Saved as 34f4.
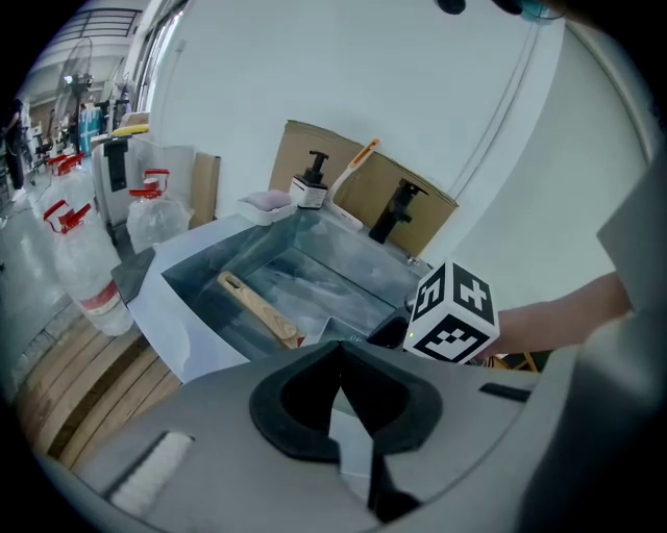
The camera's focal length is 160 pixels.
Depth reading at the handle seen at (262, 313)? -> The camera sees the handle seen at (262, 313) at a depth of 21.3 centimetres.
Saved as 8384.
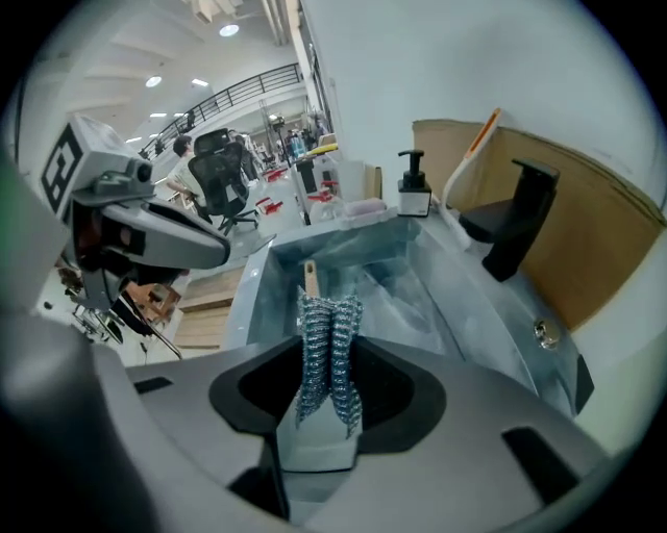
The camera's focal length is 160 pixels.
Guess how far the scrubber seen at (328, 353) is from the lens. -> The distance from the camera to the scrubber seen at (328, 353) comes out to 9.1 centimetres.
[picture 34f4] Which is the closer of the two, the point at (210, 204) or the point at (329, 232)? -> Checking the point at (210, 204) against the point at (329, 232), the one with less depth is the point at (329, 232).
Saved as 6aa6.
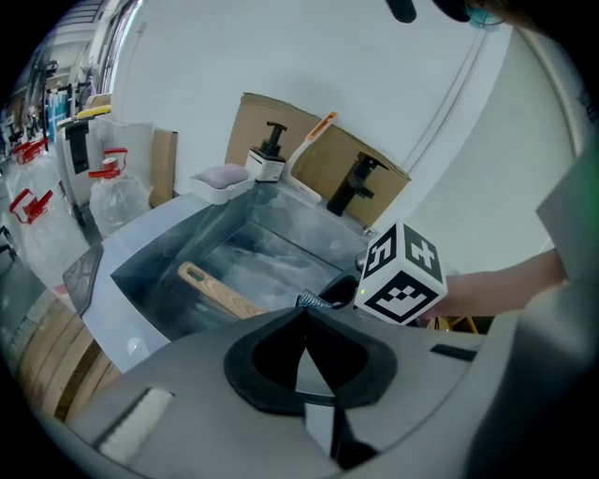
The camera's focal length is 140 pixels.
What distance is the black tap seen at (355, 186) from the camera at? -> From the lens, the black tap seen at (355, 186) is about 24.3 centimetres away.
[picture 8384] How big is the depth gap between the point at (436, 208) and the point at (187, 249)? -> The point at (436, 208) sits deeper in the scene than the point at (187, 249), by 21.1 centimetres.
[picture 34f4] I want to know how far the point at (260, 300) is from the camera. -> The camera sees the point at (260, 300) at a depth of 22.5 centimetres.
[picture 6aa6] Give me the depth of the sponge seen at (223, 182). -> Looking through the camera, the sponge seen at (223, 182) is about 21.5 centimetres away.
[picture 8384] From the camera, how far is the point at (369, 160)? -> From where the picture was taken, the point at (369, 160) is about 92.5 centimetres away.
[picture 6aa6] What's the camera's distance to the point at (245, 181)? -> The distance between the lens and the point at (245, 181) is 24.9 centimetres.
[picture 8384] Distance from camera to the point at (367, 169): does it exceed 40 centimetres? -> Yes.
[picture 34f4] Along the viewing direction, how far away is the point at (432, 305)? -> Along the camera's viewing axis, the point at (432, 305) is 12.7 centimetres out.
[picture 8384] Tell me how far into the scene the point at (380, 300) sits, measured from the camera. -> The distance from the camera to the point at (380, 300) comes out to 34.4 centimetres.
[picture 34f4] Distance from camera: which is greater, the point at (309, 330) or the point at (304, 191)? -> Between the point at (309, 330) and the point at (304, 191), the object deeper in the scene is the point at (304, 191).
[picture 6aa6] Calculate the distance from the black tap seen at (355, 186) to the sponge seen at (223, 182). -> Measured in 3D, the distance from the black tap seen at (355, 186) to the sponge seen at (223, 182) is 23.5 centimetres.
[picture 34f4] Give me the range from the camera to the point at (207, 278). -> The point at (207, 278) lies at roughly 20.1 centimetres from the camera.
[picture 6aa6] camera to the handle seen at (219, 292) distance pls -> Along the camera's viewing axis, the handle seen at (219, 292) is 17.5 centimetres out.
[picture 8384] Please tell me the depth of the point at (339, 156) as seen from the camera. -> The point at (339, 156) lies at roughly 166.1 centimetres from the camera.
